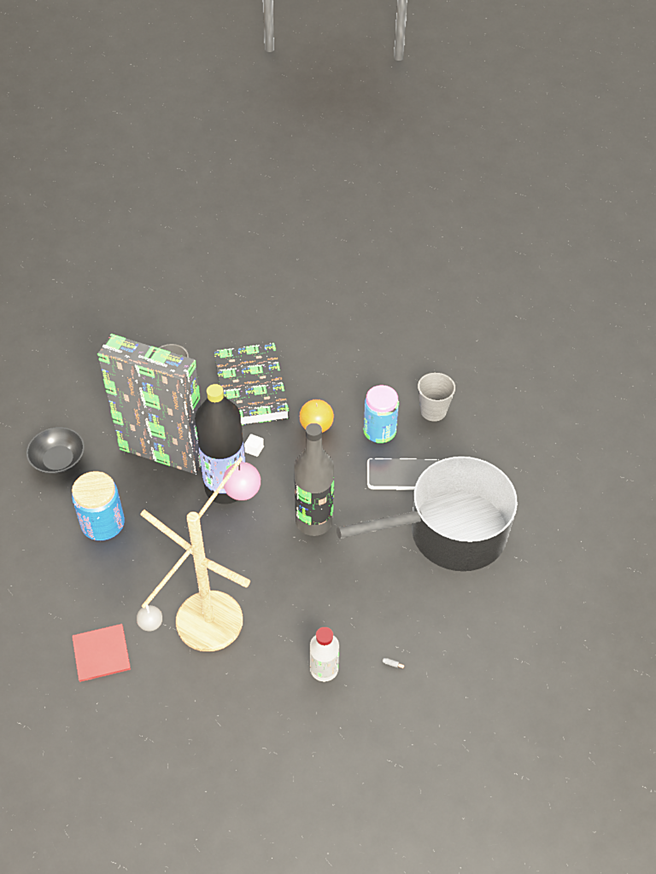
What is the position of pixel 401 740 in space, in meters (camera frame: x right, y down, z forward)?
(0.132, 0.541, 1.987)

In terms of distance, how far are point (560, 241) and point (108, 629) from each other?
1.477 metres

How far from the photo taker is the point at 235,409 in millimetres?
2126

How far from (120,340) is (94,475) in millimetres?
270

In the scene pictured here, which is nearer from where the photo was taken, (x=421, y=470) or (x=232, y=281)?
(x=421, y=470)

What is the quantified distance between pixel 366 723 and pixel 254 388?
2.614 ft

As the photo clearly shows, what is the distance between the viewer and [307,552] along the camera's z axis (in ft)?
7.298

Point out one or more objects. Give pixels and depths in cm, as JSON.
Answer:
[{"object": "box", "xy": [153, 401], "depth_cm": 219.0}]

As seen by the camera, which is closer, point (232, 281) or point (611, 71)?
point (232, 281)

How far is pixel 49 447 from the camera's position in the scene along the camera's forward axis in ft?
7.784

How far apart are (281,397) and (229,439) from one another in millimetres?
327

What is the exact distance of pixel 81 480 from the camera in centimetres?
217.4

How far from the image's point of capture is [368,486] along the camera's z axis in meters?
2.321

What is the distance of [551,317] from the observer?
262.4 cm

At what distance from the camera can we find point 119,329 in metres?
2.590

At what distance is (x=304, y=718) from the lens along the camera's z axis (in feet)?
6.599

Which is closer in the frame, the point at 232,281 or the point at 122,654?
the point at 122,654

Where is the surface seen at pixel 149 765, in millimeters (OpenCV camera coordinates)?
(-312, 576, 1956)
